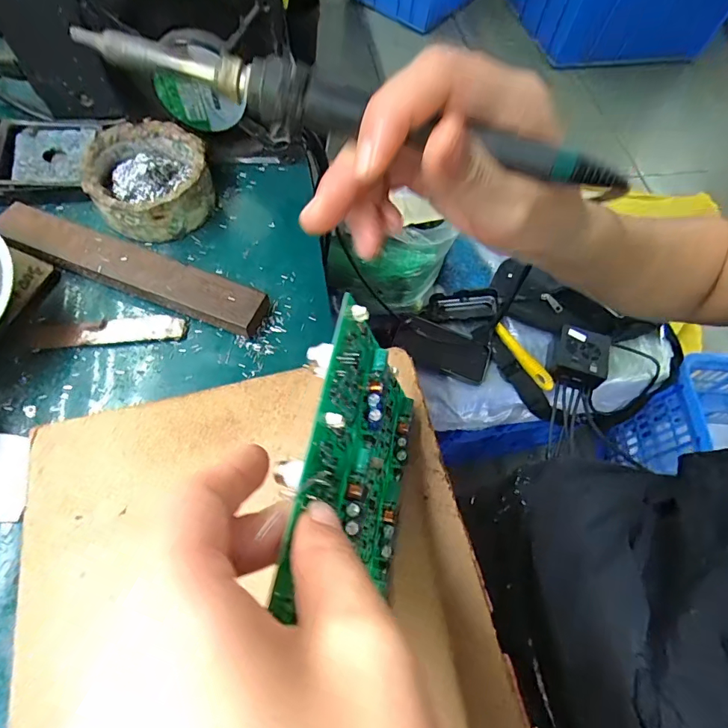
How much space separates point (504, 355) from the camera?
2.288 feet

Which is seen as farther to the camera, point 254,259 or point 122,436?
point 254,259

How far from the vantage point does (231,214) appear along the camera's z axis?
0.34 metres

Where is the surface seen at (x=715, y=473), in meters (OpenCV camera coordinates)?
(0.199, 0.062, 0.250)

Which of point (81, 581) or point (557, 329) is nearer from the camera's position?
point (81, 581)

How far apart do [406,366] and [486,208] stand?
0.390ft

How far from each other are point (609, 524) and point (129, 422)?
1.151ft

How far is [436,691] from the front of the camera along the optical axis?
189 millimetres

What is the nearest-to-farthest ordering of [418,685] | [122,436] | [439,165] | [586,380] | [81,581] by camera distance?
[418,685], [439,165], [81,581], [122,436], [586,380]

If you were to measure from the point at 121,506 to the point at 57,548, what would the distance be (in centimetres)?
3.2

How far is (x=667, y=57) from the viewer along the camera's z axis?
6.450ft

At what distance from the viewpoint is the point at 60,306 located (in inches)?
11.72

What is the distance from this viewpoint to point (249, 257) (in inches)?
12.69

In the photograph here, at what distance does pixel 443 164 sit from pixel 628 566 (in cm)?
33.0

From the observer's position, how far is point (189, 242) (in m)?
0.33

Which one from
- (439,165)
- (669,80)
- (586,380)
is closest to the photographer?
(439,165)

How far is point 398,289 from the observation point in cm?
63.1

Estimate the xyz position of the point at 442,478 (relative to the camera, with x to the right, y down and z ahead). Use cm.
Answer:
(4.2, 6.2, 23.9)

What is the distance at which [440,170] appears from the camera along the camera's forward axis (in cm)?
14.4

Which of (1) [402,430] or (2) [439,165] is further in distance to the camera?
(1) [402,430]

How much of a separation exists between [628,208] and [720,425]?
635 mm

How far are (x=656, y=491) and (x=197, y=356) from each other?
1.246 feet

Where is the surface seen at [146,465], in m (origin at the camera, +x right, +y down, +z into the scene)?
(-0.116, 0.054, 0.236)
